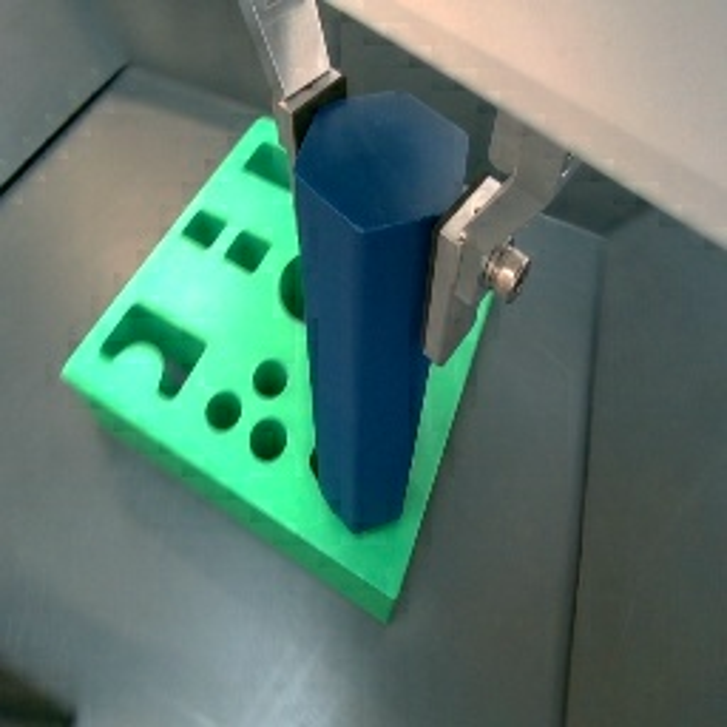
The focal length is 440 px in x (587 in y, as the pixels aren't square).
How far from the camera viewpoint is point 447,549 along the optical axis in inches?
11.30

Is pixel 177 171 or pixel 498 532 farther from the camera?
pixel 177 171

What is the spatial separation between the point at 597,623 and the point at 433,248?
0.224 metres

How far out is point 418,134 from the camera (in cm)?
13.2

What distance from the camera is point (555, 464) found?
0.314 metres

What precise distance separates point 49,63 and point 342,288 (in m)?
0.495

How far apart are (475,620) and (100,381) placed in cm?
25.7

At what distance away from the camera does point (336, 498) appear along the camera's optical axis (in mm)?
218

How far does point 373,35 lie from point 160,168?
0.749 feet

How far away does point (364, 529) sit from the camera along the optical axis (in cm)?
23.4

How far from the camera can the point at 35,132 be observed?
0.441 metres

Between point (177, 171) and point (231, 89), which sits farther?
point (231, 89)

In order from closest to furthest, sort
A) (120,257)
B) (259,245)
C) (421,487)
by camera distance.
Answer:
1. (421,487)
2. (259,245)
3. (120,257)

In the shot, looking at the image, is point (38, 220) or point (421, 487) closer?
point (421, 487)

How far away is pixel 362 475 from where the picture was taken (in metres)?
0.190

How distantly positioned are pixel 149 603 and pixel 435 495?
18.9cm

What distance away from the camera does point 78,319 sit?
35.8 centimetres

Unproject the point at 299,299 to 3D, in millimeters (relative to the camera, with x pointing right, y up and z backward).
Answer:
(-44, 38, -350)

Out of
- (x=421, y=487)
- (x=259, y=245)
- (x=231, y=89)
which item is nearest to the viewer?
(x=421, y=487)

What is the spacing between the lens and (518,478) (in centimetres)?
30.9

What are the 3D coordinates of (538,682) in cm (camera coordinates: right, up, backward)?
(10.6, -14.0, -25.5)

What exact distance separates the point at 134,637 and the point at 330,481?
15.1 cm

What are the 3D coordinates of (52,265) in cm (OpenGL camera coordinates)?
(-26.4, 6.4, -38.2)
